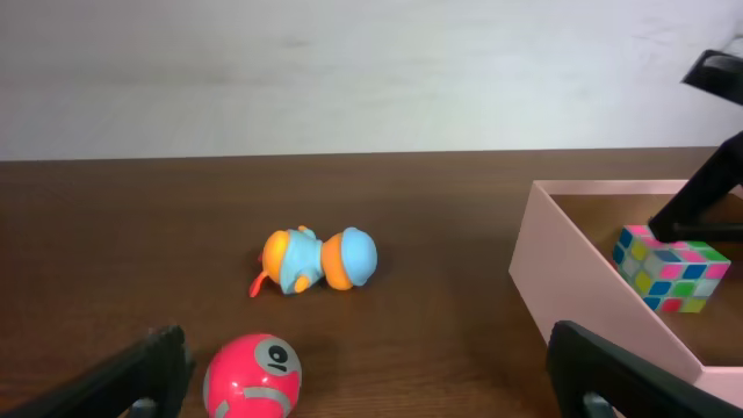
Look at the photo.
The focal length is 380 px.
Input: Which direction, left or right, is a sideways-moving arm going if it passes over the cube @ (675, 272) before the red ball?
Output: Left
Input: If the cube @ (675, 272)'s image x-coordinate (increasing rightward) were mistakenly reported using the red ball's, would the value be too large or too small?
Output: Too small
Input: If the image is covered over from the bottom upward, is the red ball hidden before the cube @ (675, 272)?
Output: Yes
